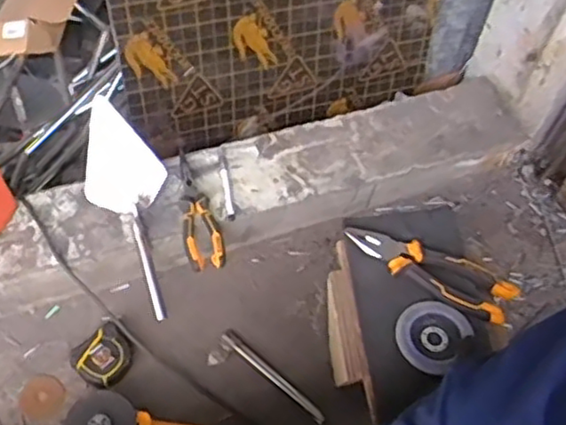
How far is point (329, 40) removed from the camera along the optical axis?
112.3cm

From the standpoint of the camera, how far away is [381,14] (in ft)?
3.653

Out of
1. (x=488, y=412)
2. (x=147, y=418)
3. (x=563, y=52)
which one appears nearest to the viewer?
(x=488, y=412)

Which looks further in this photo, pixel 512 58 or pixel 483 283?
pixel 512 58

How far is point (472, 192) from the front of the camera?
116.5 cm

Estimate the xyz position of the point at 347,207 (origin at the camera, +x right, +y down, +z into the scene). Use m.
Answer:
(0.109, -0.008, 1.113)

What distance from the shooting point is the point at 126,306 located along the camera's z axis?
1018 mm

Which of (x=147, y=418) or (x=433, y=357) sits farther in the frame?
(x=147, y=418)

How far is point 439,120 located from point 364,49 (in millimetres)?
180

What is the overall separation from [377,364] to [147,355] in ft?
1.287

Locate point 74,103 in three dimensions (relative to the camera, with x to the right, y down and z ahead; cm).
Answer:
(-43.3, -22.6, 135.2)

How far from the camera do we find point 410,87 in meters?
1.256

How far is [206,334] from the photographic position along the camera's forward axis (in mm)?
1010

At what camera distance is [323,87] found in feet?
3.890

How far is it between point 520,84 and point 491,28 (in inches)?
4.53

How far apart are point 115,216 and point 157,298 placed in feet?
0.492

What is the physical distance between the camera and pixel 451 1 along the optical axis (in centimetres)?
120.2

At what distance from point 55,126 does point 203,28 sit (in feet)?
1.489

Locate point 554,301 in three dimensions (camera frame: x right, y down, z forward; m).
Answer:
(0.438, 0.144, 1.076)

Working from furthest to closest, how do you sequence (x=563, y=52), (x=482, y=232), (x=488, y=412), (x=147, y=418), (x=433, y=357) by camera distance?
(x=482, y=232) > (x=563, y=52) > (x=147, y=418) > (x=433, y=357) > (x=488, y=412)

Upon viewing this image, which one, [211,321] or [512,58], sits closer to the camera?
[211,321]

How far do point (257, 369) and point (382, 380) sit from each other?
0.323 m

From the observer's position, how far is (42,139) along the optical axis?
130.0cm
